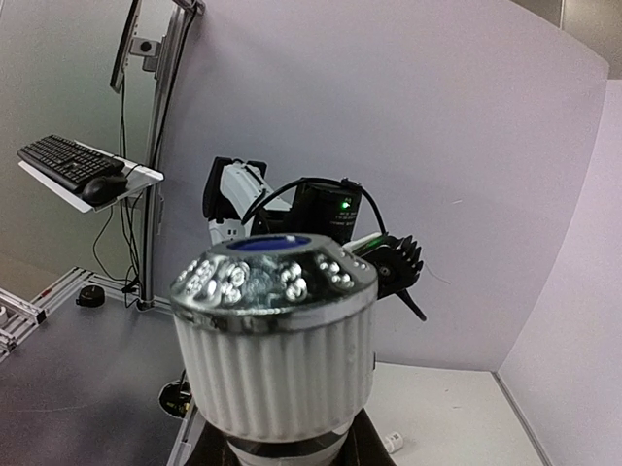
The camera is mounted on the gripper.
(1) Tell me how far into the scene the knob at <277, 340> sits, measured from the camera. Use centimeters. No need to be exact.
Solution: I'd estimate 5 cm.
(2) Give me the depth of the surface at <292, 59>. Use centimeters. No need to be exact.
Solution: 63 cm from the camera.
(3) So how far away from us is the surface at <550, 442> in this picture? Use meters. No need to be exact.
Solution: That's 0.57 m.
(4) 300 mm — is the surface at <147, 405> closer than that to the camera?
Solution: no
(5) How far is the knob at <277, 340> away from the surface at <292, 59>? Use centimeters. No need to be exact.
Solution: About 69 cm apart.
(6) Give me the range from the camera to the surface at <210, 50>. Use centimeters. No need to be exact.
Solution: Close to 62 cm.
